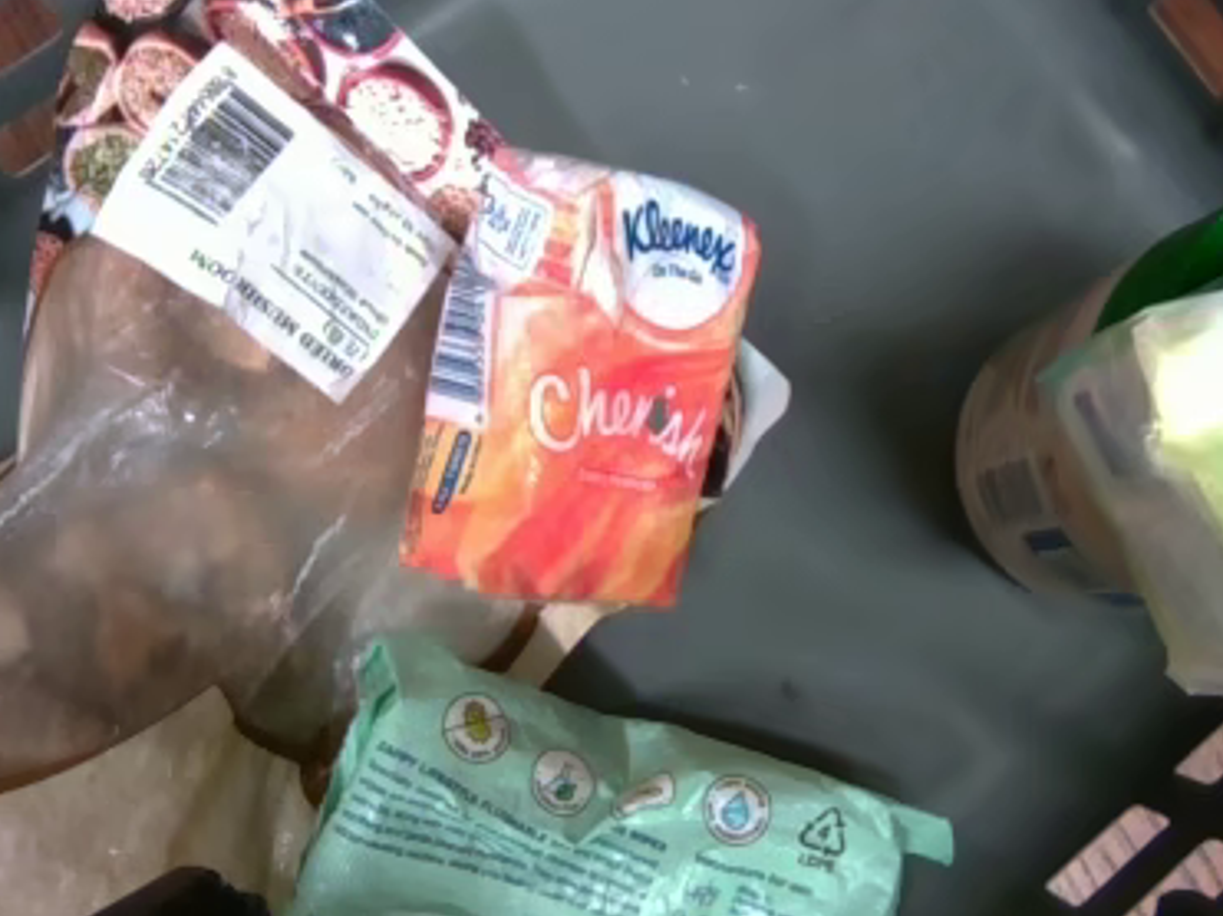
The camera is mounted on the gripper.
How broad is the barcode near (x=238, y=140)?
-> 1.2 centimetres
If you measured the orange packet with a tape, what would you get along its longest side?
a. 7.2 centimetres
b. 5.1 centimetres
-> a. 7.2 centimetres
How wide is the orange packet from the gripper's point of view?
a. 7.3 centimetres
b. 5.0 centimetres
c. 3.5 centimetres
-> b. 5.0 centimetres
